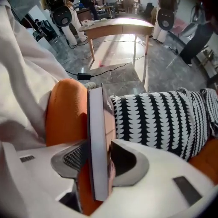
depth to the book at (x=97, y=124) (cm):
9.8
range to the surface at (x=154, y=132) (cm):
26.5
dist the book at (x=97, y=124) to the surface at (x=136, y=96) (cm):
30.6
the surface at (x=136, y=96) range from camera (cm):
33.6
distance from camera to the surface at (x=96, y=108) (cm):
10.2
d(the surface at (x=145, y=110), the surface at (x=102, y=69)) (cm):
83.5
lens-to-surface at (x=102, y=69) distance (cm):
84.3
